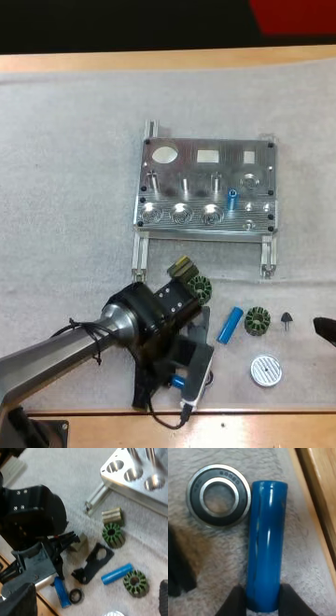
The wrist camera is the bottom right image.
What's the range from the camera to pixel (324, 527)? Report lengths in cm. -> roughly 12.2 cm
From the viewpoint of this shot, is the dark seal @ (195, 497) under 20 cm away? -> yes
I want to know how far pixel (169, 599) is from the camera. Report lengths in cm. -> roughly 10.6 cm
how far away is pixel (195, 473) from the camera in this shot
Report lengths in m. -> roughly 0.099 m
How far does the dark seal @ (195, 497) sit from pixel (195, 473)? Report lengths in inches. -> roughly 0.4 in
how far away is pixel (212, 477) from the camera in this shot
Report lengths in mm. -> roughly 100 mm
